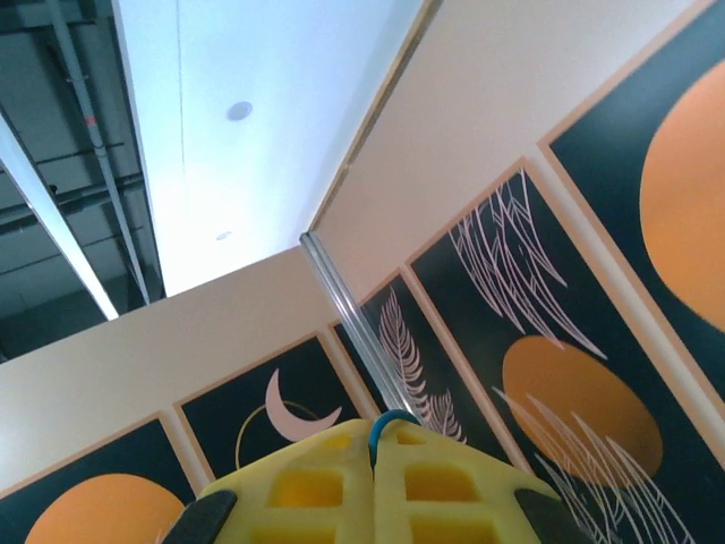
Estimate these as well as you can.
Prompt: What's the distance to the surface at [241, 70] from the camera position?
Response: Roughly 2011 mm

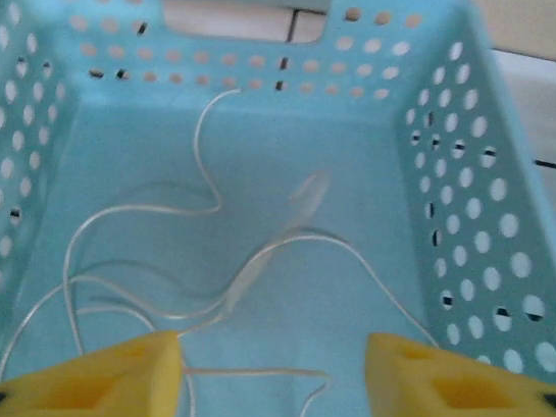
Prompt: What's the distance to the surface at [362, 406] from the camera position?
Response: Roughly 174 mm

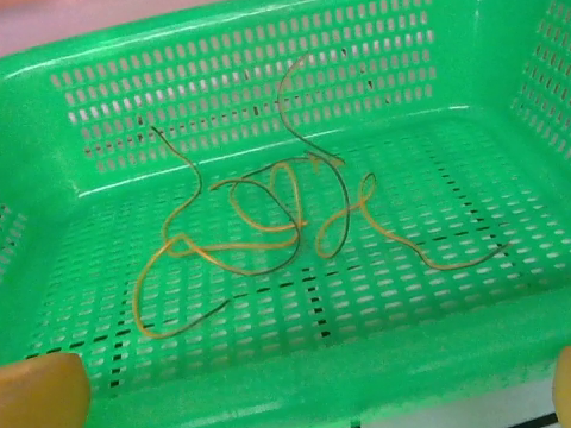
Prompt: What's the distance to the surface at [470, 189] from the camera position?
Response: Roughly 261 mm

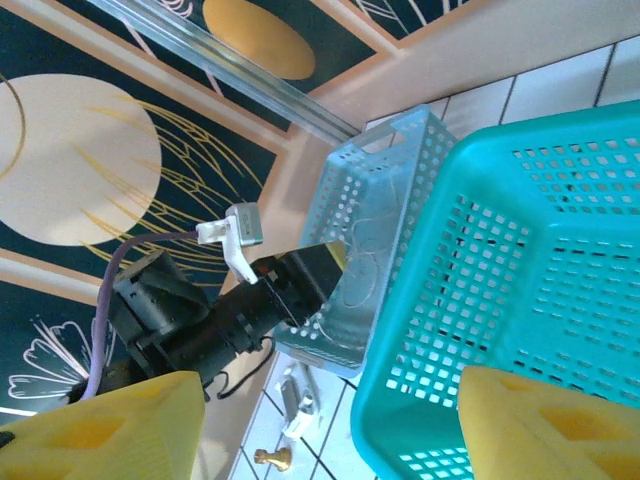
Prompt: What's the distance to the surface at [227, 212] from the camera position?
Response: Roughly 381 mm

